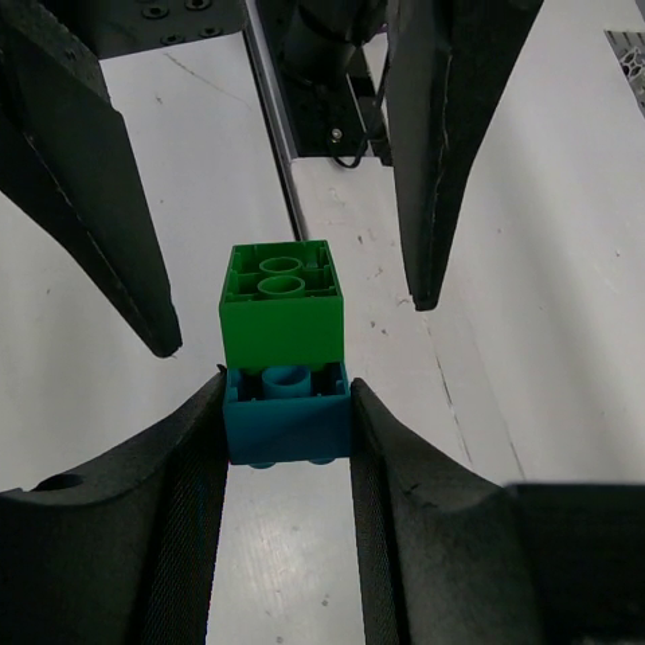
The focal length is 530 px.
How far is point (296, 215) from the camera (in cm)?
46.5
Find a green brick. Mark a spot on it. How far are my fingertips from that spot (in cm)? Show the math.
Where the fingertips would meet: at (290, 388), depth ~ 14.9 cm
Green brick: at (281, 298), depth ~ 13.8 cm
Forward = object depth - fingertip depth = 13.8 - 14.9 = -1.1 cm
Right of the fingertips ~ -0.2 cm
Down from the fingertips ~ -2.5 cm
Distance = sqrt(forward**2 + right**2 + down**2) = sqrt((-1.1)**2 + (-0.2)**2 + (-2.5)**2) = 2.7 cm
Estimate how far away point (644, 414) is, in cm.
52.2
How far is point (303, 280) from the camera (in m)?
0.155
